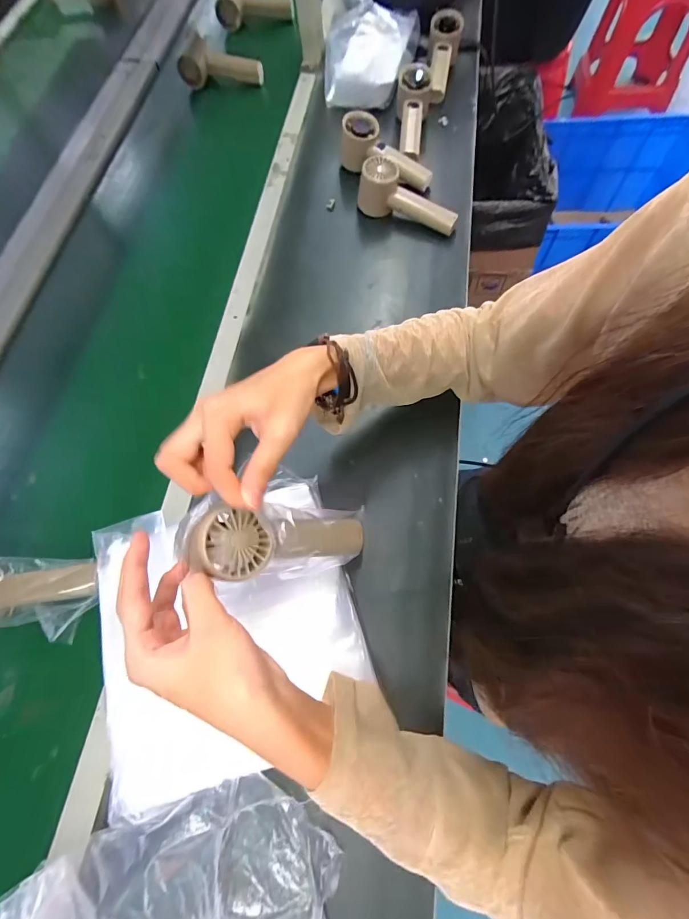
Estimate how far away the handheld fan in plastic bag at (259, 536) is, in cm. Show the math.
Endpoints: (182, 537), (361, 552)
Actual size ~ 14.6 cm
Size in the image = sqrt((361 - 182)**2 + (552 - 537)**2) = 180 px
Focal length ~ 390 px
Depth = focal length * actual size / size in the image = 390 * 14.6 / 180 = 31.6 cm
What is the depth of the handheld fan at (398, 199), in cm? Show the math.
Endpoints: (358, 192), (457, 217)
Actual size ~ 15.6 cm
Size in the image = sqrt((457 - 358)**2 + (217 - 192)**2) = 102 px
Depth = focal length * actual size / size in the image = 390 * 15.6 / 102 = 59.6 cm
